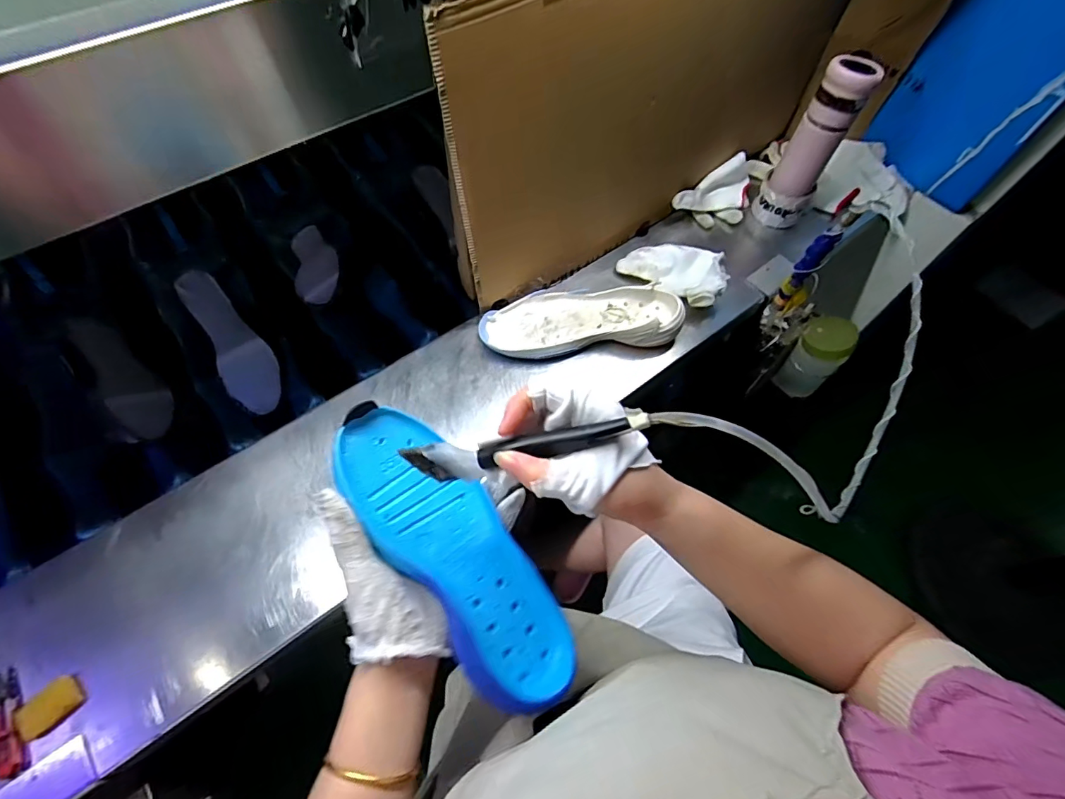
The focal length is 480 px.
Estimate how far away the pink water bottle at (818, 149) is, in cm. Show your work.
Endpoints: (864, 56), (762, 225)
Physical span ~ 30.0 cm
Span in the image = sqrt((864 - 762)**2 + (225 - 56)**2) = 197 px
Distance from the camera = focal length * physical span / span in the image = 480 * 30.0 / 197 = 73.1 cm
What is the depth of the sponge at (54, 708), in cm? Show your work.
Endpoints: (17, 733), (81, 682)
Physical span ~ 8.0 cm
Span in the image = sqrt((81 - 17)**2 + (733 - 682)**2) = 82 px
Distance from the camera = focal length * physical span / span in the image = 480 * 8.0 / 82 = 46.8 cm
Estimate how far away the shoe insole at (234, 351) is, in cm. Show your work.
Endpoints: (197, 269), (270, 412)
Physical span ~ 22.7 cm
Span in the image = sqrt((270 - 197)**2 + (412 - 269)**2) = 161 px
Distance from the camera = focal length * physical span / span in the image = 480 * 22.7 / 161 = 67.7 cm
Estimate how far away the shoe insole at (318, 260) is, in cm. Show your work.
Endpoints: (313, 225), (319, 305)
Physical span ~ 12.1 cm
Span in the image = sqrt((319 - 313)**2 + (305 - 225)**2) = 80 px
Distance from the camera = focal length * physical span / span in the image = 480 * 12.1 / 80 = 72.6 cm
